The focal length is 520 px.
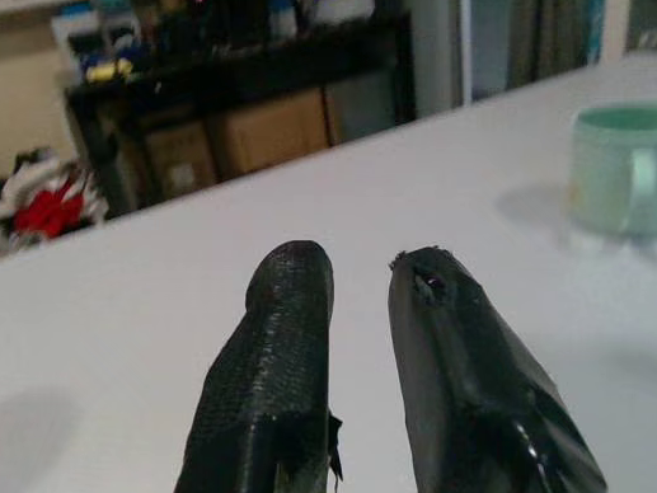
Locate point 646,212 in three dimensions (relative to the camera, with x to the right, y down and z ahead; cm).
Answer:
(21.7, -2.3, 35.2)

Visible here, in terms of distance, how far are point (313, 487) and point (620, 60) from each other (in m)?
1.005

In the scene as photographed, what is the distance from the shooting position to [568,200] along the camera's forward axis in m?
0.438

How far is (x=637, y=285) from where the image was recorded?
33.0 centimetres

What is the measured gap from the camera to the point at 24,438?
288mm

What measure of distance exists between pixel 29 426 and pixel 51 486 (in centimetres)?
5.4

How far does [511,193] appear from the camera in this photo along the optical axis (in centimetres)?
46.4

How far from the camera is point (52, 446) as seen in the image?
11.04 inches

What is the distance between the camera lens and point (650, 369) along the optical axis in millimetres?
269

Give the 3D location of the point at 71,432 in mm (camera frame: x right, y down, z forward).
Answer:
(-144, 105, 288)

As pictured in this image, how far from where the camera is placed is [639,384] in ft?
0.858

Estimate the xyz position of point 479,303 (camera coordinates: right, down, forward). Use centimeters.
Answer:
(2.2, 0.8, 7.5)

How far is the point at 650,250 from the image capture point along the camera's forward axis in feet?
1.175

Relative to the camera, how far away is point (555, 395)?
69 mm
